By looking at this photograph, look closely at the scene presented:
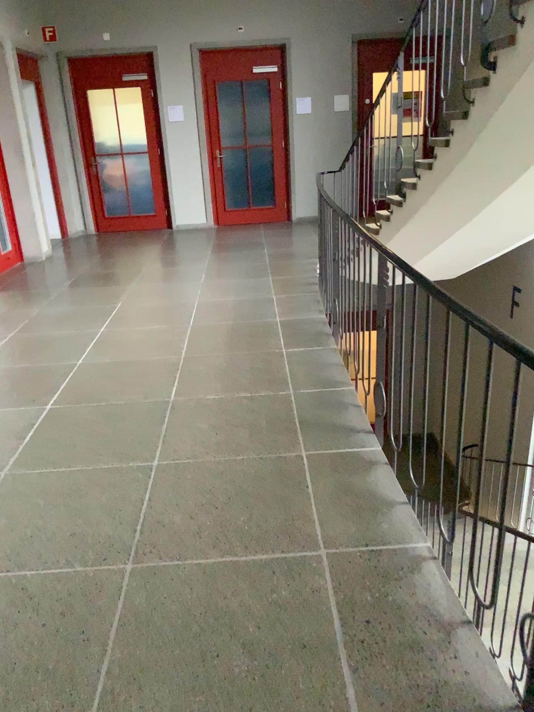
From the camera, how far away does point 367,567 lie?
2.02m

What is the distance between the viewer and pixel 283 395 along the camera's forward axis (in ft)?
11.0

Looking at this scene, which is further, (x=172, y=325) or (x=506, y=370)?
(x=172, y=325)

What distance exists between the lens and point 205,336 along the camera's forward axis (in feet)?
14.1

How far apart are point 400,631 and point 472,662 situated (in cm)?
21

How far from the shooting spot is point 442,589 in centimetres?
191

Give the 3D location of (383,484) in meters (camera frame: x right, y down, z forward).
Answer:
(0.50, 0.57, 2.49)

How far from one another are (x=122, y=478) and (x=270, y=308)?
2519 millimetres

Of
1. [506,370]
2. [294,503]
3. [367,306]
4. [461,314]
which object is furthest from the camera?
[367,306]

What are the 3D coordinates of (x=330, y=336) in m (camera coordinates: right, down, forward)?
(0.45, -0.08, 4.11)

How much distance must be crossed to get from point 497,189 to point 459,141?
0.48 meters

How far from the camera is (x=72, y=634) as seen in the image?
1808mm

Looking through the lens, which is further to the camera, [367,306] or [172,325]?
[172,325]

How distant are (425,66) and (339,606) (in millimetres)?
3533

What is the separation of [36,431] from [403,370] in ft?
6.27

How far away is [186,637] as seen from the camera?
70.2 inches

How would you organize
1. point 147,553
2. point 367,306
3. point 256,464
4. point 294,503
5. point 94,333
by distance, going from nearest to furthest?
point 147,553 < point 294,503 < point 256,464 < point 367,306 < point 94,333

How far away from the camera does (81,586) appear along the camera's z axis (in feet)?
6.54

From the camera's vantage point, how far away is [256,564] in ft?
6.77

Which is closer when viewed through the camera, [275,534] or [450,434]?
[450,434]

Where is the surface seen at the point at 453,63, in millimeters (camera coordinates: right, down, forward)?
(1086, -1646, 3406)

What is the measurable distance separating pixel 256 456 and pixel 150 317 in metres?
2.36

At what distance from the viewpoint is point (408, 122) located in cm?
424
